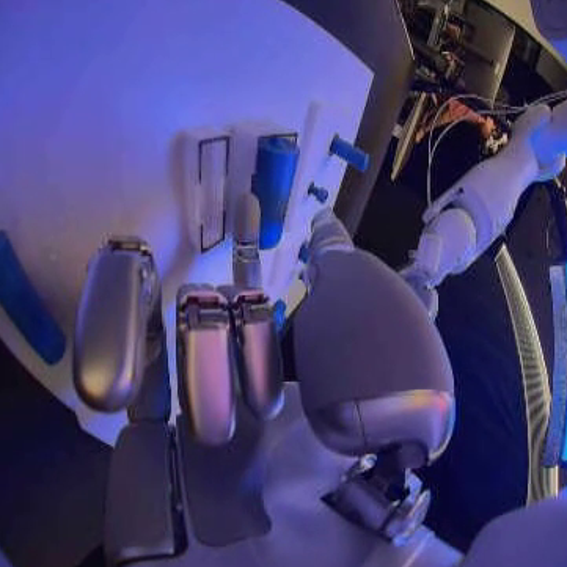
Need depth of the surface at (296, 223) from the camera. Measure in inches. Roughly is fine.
9

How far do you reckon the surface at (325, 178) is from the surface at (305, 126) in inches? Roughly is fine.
4

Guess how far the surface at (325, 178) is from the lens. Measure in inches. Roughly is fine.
10

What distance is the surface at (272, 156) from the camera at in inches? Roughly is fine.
4

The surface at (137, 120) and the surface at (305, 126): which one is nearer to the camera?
surface at (137, 120)

